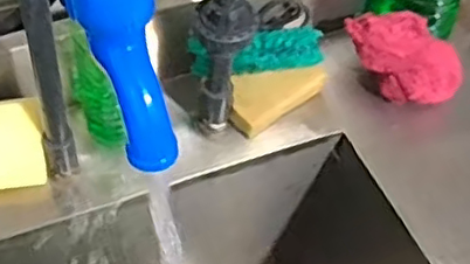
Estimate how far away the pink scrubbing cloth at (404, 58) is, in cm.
68.0
